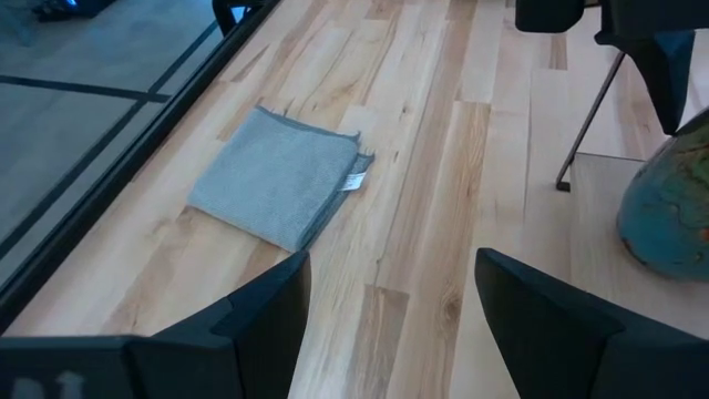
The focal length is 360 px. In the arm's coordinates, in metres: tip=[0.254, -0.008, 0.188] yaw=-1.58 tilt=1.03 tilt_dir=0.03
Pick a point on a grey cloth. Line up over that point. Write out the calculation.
Grey cloth: pixel (267, 188)
Where the gripper would land: below the image
Error right in the image ≈ -0.122 m
Error up in the image ≈ 0.200 m
Image right, in the arm's axes = (cos(yaw), sin(yaw)) = (cos(-1.58), sin(-1.58)) = (-0.009, -1.000)
Image up, in the arm's axes = (-sin(yaw), cos(yaw)) = (1.000, -0.009)
Move = error right × image right + error up × image up = -0.122 × (-0.009, -1.000) + 0.200 × (1.000, -0.009) = (0.201, 0.120) m
Target = tip + move = (0.254, -0.008) + (0.201, 0.120) = (0.455, 0.112) m
Distance to move = √(0.201² + 0.120²) = 0.234 m
Lined up before moving (within 0.02 m)? 0.234 ≥ 0.02, so no
